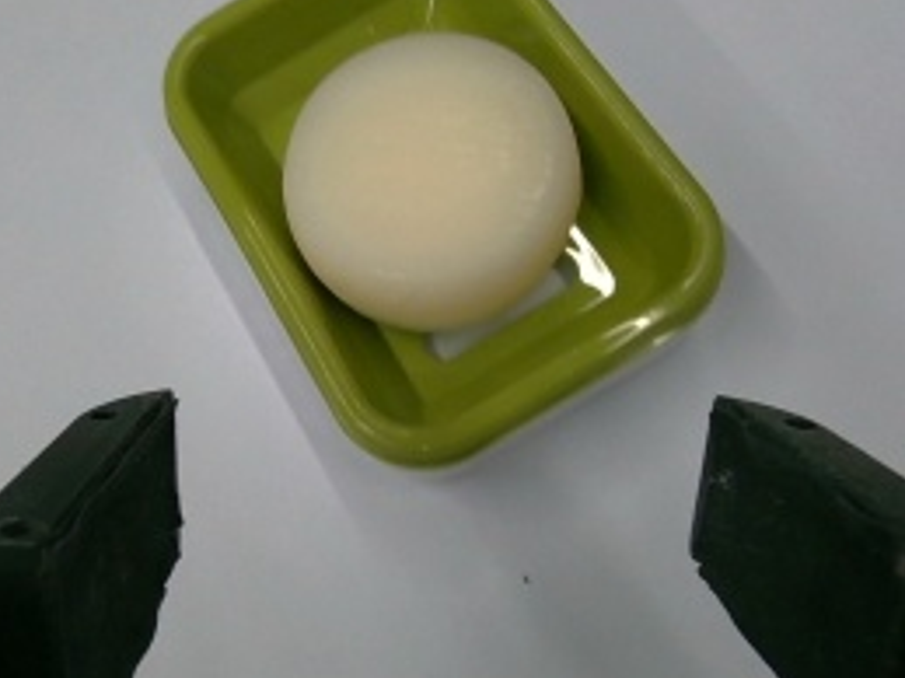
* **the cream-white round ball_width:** 2.5 in
